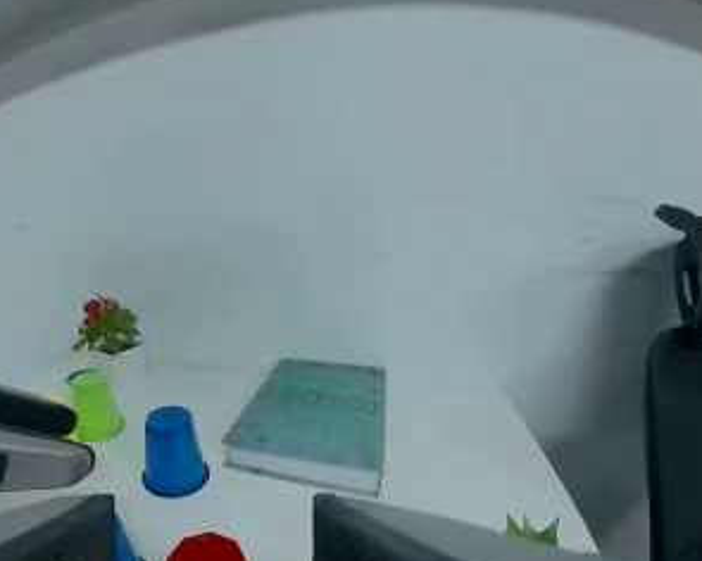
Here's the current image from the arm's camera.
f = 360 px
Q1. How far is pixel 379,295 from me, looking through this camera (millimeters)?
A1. 567 millimeters

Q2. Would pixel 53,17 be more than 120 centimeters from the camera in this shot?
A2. no

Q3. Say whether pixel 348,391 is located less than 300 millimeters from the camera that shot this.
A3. no

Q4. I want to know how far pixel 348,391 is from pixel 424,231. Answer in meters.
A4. 0.250 meters

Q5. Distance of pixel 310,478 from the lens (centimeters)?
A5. 34.0 centimeters

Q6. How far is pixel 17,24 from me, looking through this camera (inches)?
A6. 17.6 inches

